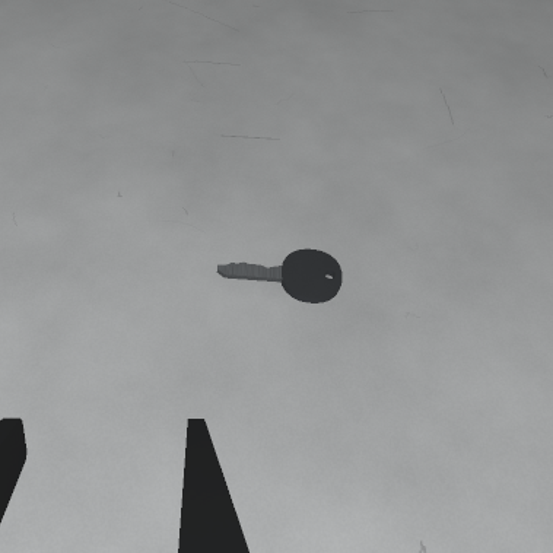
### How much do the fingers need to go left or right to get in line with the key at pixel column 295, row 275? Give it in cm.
Around 5.9cm to the right.

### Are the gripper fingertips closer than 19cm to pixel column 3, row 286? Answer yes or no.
Yes.

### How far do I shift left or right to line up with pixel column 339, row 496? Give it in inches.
Should be 2.6in to the right.

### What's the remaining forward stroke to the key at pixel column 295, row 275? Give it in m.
About 0.076m.

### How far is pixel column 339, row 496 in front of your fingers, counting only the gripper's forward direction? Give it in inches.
Pixel column 339, row 496 is 0.5in ahead.

